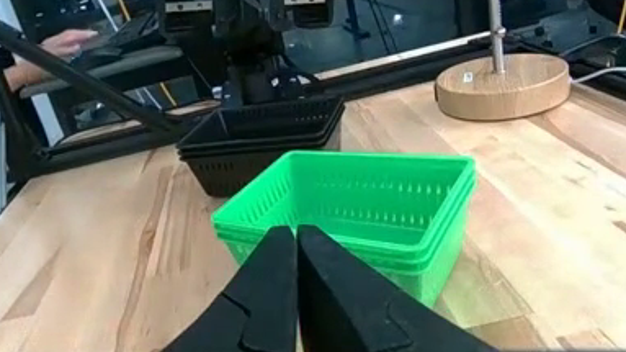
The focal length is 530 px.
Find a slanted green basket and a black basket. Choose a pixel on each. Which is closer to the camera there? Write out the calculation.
Slanted green basket: at (384, 198), depth ≈ 40.3 cm
Black basket: at (228, 166), depth ≈ 52.3 cm
Compare the depths: 40.3 < 52.3
Closer: slanted green basket
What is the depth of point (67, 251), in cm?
53.0
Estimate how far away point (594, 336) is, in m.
0.286
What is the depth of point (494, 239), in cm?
38.3
